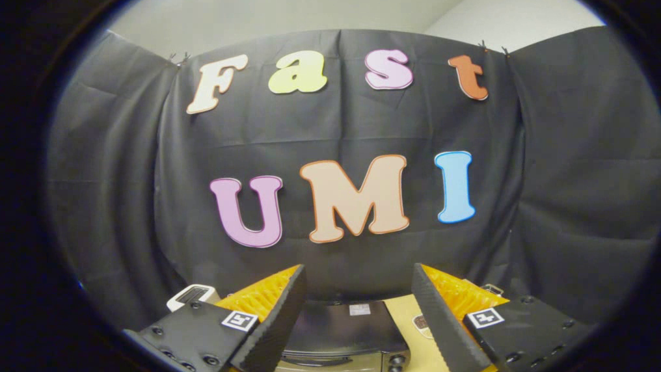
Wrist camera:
point (x=307, y=78) depth (from camera) (cm): 71.1
point (x=511, y=190) depth value (cm): 70.9
spatial distance point (x=511, y=190) to point (x=436, y=120) (cm): 51.8
depth at point (x=345, y=279) (cm): 72.7
point (x=412, y=304) range from camera (cm): 65.0
estimated depth of point (x=442, y=43) (cm): 69.4
